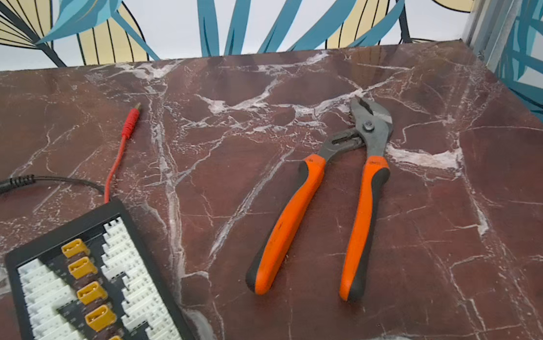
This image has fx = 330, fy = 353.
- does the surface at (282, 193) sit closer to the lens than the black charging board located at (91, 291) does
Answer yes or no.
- No.
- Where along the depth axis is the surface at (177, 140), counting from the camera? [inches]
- 12.0 in.
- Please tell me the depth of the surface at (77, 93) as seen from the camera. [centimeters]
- 36.6 cm.
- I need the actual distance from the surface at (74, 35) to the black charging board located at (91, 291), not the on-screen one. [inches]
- 13.3 in.
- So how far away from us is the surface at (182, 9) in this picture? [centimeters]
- 40.8 cm.
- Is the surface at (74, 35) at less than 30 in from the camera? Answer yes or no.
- Yes.
